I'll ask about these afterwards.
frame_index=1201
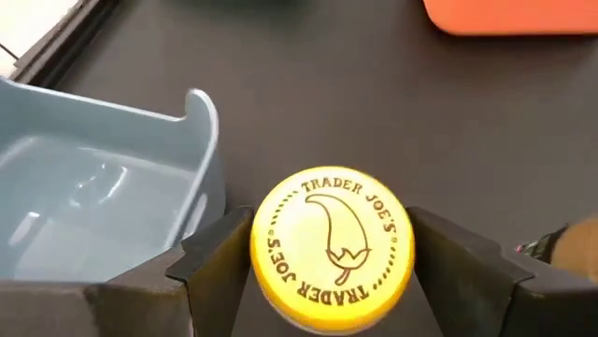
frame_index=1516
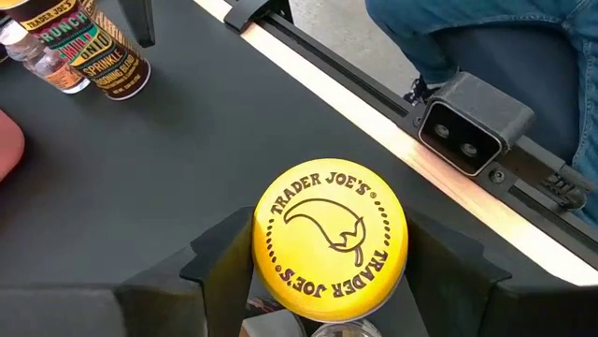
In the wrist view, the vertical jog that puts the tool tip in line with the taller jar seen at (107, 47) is 6.7 cm up.
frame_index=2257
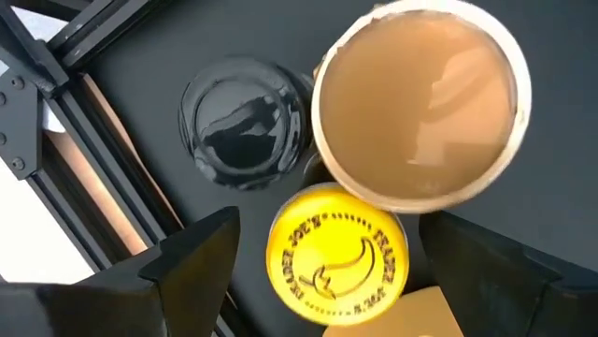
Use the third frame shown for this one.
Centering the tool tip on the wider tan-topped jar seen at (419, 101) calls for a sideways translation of 2.1 cm to the right.
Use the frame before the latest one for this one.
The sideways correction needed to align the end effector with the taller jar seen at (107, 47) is 16.4 cm to the left.
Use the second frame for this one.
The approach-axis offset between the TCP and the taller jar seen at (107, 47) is 15.8 cm.
